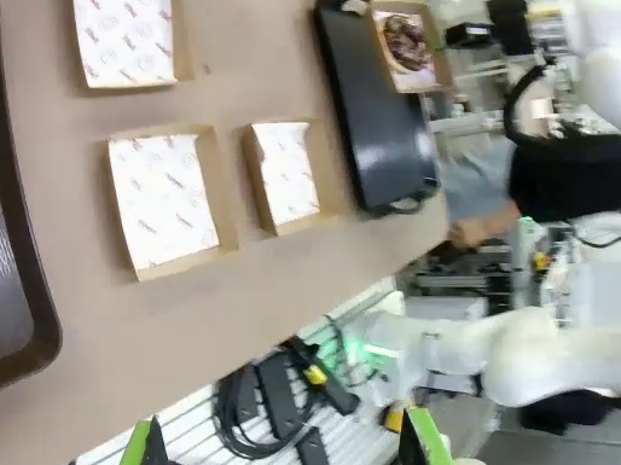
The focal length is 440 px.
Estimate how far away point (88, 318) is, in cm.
38.6
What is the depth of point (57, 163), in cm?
35.9
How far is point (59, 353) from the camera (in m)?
0.364
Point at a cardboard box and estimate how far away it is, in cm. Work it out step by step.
Pixel: (164, 168)
Edge pixels: (157, 128), (187, 268)
Size in pixels = sqrt((187 - 157)**2 + (268 - 128)**2) = 143 px
Physical size ~ 15.0 cm
Depth = focal length * physical size / size in pixels = 440 * 15.0 / 143 = 46.2 cm
